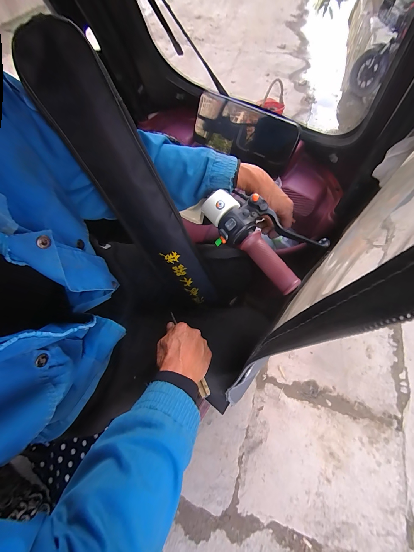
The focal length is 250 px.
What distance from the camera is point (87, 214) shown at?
1.337 ft

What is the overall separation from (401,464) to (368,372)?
13.94 inches

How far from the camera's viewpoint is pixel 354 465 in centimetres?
100.1

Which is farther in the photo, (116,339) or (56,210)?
(116,339)

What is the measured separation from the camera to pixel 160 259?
1.559 ft

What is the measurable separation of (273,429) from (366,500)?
405 millimetres

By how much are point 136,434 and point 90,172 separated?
0.354m

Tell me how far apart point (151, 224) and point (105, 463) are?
32.6 cm

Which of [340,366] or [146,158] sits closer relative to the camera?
[146,158]

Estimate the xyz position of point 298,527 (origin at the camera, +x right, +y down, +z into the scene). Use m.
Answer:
(0.338, 0.927, 0.906)

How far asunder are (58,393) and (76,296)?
0.644 ft

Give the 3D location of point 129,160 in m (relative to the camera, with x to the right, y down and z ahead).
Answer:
(-0.108, -0.160, 0.341)

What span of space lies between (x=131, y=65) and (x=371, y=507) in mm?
1674

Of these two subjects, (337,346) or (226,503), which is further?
(337,346)

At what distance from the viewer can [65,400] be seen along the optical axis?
400mm

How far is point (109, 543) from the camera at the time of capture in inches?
8.50

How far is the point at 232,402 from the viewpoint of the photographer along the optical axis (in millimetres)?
891

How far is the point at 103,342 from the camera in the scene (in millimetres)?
423

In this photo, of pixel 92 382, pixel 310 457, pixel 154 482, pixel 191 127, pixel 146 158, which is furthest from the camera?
pixel 310 457

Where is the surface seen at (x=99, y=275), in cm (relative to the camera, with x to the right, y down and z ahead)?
(-15.3, -0.1, 35.0)

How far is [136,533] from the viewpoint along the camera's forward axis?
0.765 feet

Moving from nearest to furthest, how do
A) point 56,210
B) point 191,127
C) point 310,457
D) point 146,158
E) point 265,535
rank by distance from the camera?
point 56,210
point 146,158
point 191,127
point 265,535
point 310,457

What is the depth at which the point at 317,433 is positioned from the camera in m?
1.053
